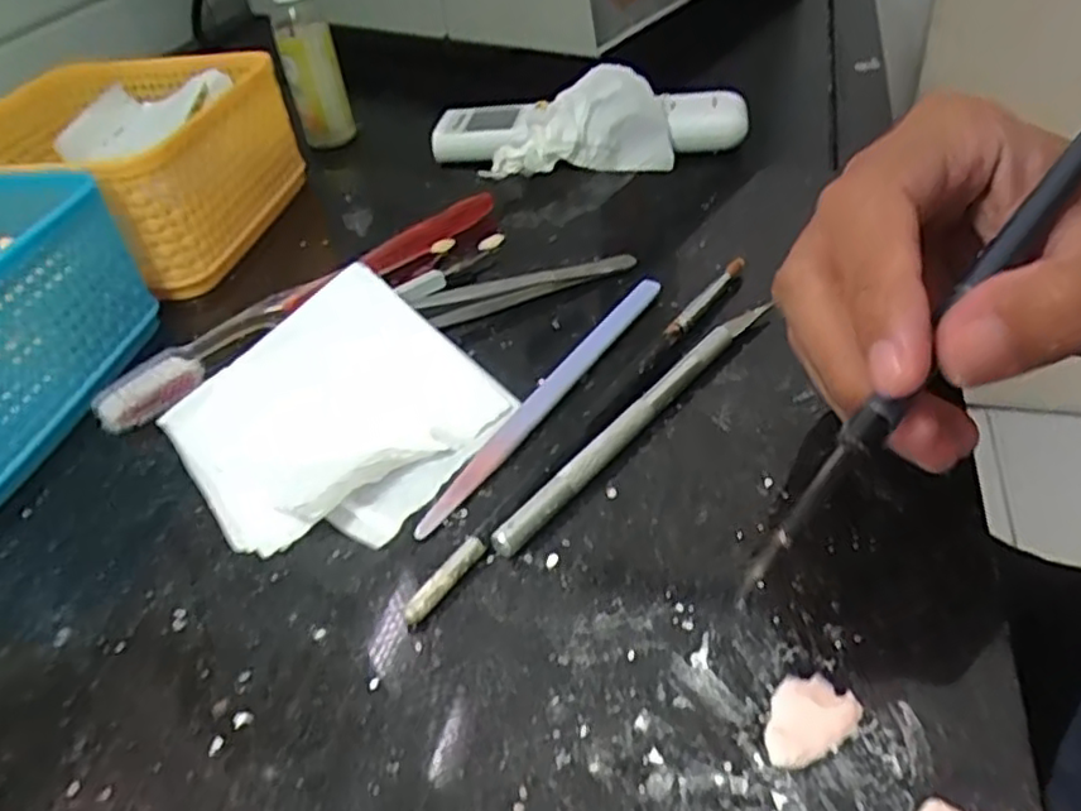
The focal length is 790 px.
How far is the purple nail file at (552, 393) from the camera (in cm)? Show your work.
Opposite edges: (653, 280), (415, 539)
True span parallel to the image plane ~ 11.9 cm
Apparent span = sqrt((653 - 415)**2 + (539 - 280)**2) = 352 px
Depth = focal length * true span / apparent span = 790 * 11.9 / 352 = 26.7 cm
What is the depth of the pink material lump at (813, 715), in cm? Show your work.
Opposite edges: (767, 720), (861, 720)
True span parallel to the image plane ~ 2.1 cm
Apparent span = 861 - 767 = 94 px
Depth = focal length * true span / apparent span = 790 * 2.1 / 94 = 17.6 cm
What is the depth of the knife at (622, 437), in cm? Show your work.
Opposite edges: (500, 556), (762, 304)
True span parallel to the image plane ~ 11.6 cm
Apparent span = sqrt((762 - 500)**2 + (556 - 304)**2) = 364 px
Depth = focal length * true span / apparent span = 790 * 11.6 / 364 = 25.2 cm
